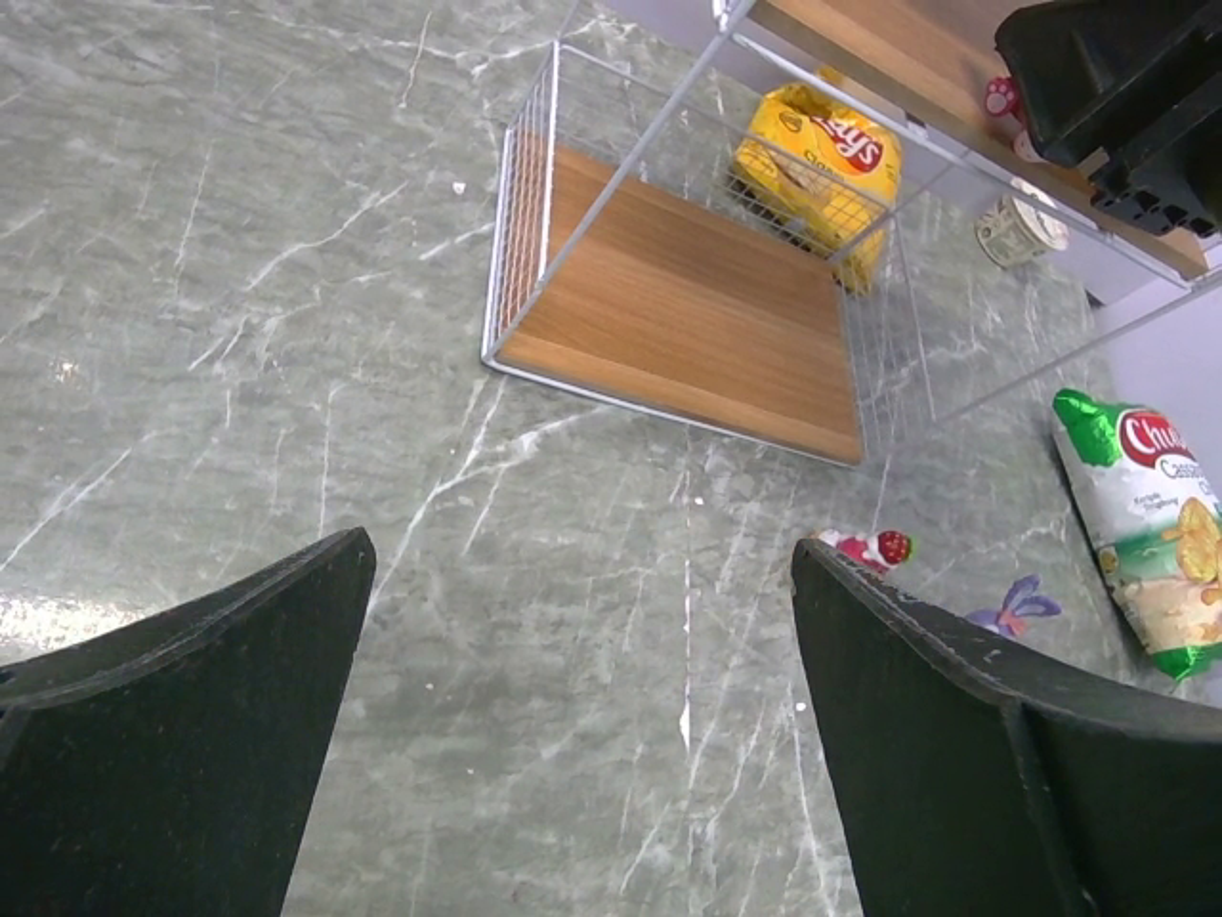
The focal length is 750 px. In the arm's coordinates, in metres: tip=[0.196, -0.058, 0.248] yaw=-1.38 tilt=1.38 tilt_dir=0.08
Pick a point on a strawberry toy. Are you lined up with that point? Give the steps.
Strawberry toy: at (881, 553)
Spot straight below the gripper: (328, 708)
Gap right in the image ≈ 0.298 m
Gap up in the image ≈ 0.109 m
Image right, in the arm's axes = (cos(yaw), sin(yaw)) = (cos(-1.38), sin(-1.38)) = (0.190, -0.982)
Image up, in the arm's axes = (-sin(yaw), cos(yaw)) = (0.982, 0.190)
Move = gap right × image right + gap up × image up = 0.298 × (0.190, -0.982) + 0.109 × (0.982, 0.190) = (0.164, -0.272) m
Goal = tip + move = (0.196, -0.058) + (0.164, -0.272) = (0.360, -0.330) m
Distance to move = √(0.164² + (-0.272)²) = 0.318 m
Lined up (within 0.02 m)? 0.318 ≥ 0.02, so no
